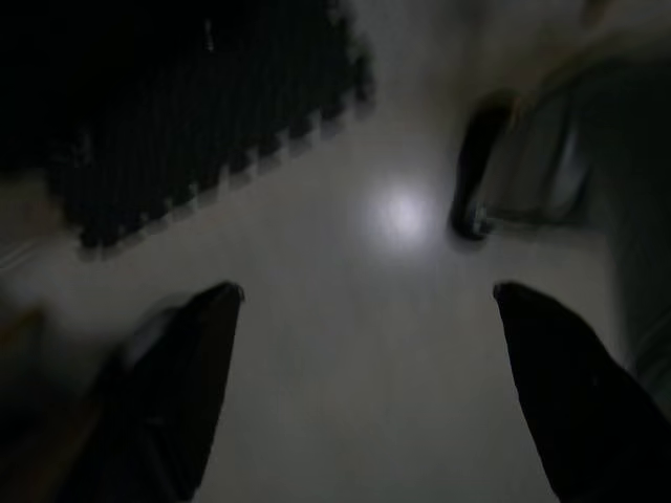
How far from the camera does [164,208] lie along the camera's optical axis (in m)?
0.648

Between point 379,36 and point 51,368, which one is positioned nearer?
point 379,36

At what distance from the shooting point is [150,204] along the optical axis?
0.651 metres

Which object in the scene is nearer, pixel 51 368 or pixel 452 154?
pixel 452 154

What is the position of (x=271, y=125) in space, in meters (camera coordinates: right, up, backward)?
(-0.096, 0.176, -0.601)

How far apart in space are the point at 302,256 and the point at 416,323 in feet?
0.646

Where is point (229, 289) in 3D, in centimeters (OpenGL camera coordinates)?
(-2.6, -0.9, -10.1)

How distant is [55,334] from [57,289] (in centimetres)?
8.8

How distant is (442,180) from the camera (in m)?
0.574

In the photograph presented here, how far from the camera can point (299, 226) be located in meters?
0.616

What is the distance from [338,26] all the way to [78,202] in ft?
1.596

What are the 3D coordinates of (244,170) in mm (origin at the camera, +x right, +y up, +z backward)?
(-138, 117, -625)

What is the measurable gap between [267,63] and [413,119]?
0.214 m

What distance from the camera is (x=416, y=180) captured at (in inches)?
22.73

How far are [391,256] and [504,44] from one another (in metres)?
0.303

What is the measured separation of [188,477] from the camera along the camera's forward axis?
74 millimetres

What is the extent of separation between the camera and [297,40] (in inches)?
22.58

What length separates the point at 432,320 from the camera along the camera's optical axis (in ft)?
2.096

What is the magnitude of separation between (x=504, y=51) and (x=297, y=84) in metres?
0.268

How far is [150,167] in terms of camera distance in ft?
2.116
